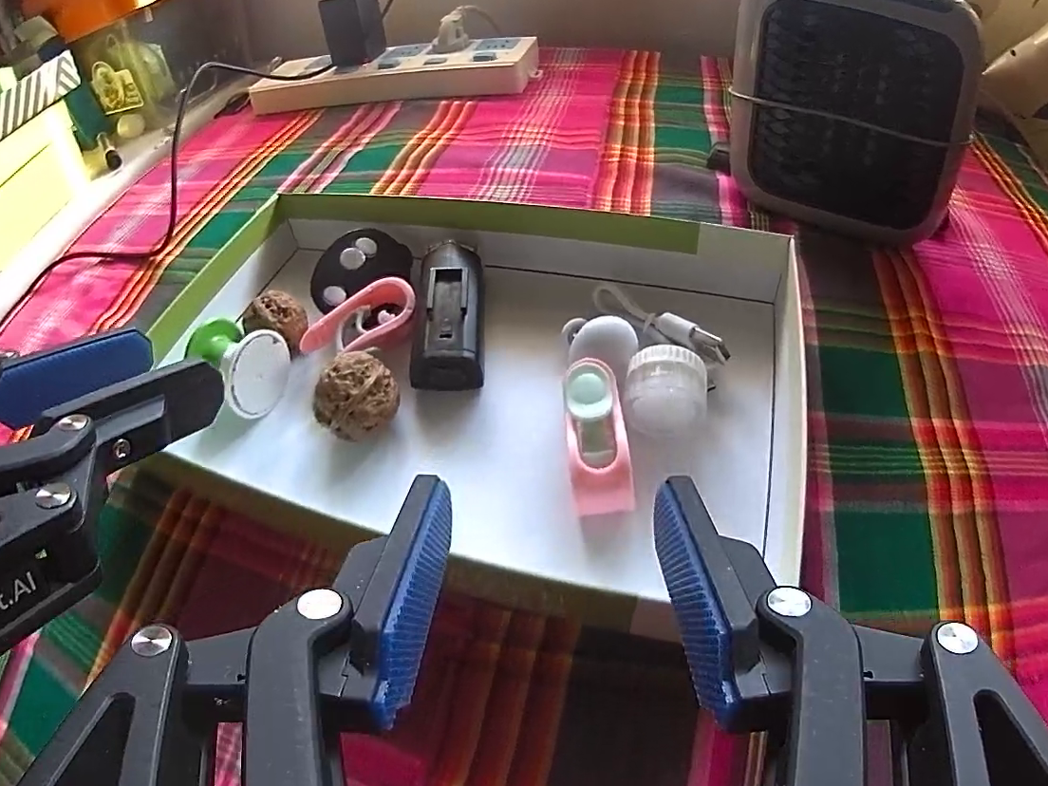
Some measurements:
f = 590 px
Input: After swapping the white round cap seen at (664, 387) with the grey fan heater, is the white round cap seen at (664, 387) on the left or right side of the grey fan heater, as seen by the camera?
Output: right
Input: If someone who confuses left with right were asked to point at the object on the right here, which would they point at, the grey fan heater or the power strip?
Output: the power strip
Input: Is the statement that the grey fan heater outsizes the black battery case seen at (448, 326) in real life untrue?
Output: no
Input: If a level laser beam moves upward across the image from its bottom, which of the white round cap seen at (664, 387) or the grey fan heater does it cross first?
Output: the white round cap
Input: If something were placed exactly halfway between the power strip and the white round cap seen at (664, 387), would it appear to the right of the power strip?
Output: yes
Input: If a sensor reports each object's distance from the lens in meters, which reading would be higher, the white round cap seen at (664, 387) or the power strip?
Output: the power strip
